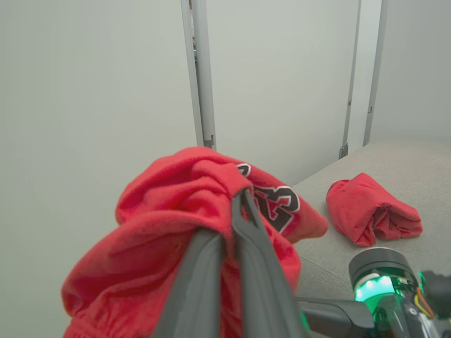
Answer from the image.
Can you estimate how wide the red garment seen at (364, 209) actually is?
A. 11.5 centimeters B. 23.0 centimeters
A
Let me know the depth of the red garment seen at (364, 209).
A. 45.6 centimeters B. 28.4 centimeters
A
